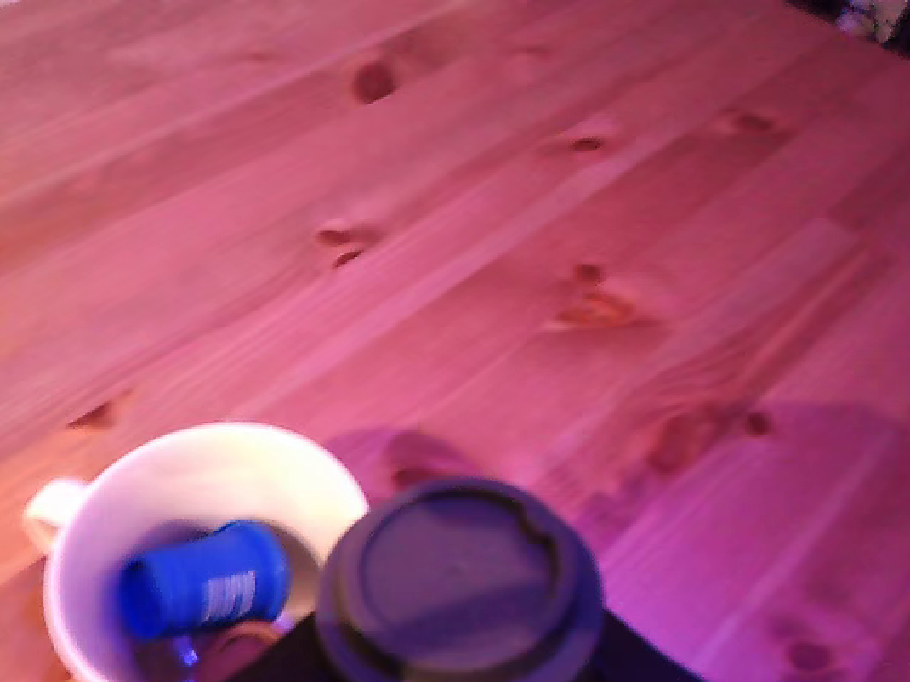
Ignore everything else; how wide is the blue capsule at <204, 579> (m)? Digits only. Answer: 0.027
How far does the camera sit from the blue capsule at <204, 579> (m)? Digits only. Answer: 0.223
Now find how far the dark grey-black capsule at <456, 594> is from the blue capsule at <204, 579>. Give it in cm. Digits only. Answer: 15.5
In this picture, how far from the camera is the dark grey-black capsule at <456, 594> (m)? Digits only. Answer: 0.086
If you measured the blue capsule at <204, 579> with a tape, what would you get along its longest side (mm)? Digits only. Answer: 49
